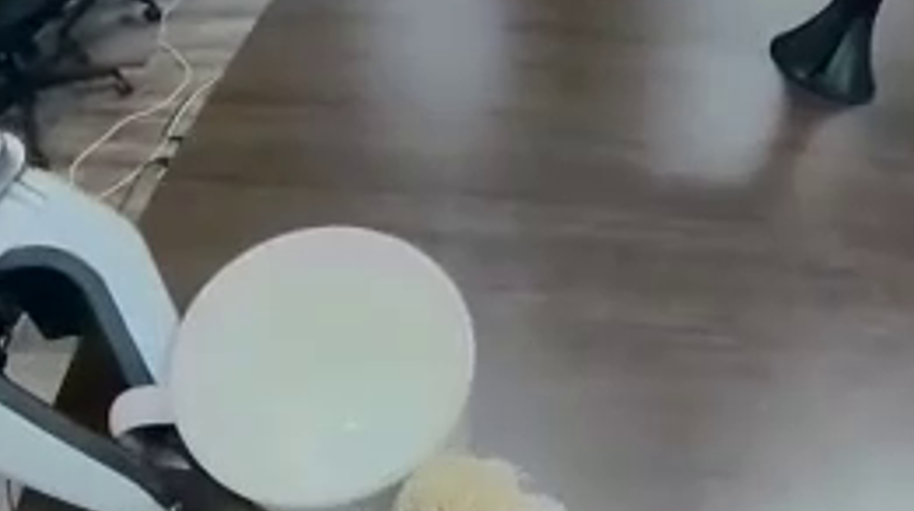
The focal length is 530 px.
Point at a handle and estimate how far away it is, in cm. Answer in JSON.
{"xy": [145, 404], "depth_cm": 13.5}
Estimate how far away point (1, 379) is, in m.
0.124
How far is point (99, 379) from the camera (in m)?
0.215
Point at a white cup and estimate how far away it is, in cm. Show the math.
Position in the image: (323, 362)
Edges: (246, 496), (377, 233)
Apparent span = sqrt((377 - 246)^2 + (496 - 233)^2) = 294 px
Actual span: about 7.7 cm
Depth = focal length * actual span / apparent span = 530 * 7.7 / 294 = 13.9 cm
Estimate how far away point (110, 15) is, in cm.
186.1
